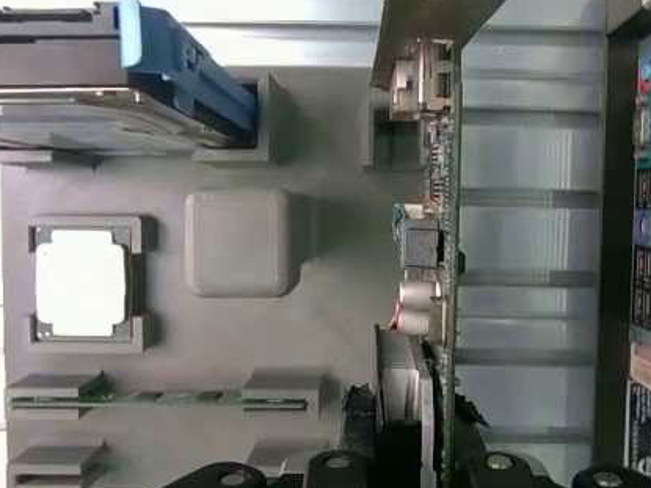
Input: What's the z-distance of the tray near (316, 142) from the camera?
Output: It's roughly 0.300 meters from the lens.
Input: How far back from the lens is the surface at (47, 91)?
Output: It's about 0.158 meters away.
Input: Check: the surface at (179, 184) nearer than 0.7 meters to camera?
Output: yep
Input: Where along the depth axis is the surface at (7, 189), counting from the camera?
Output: The camera is 0.315 meters from the surface at (7, 189).
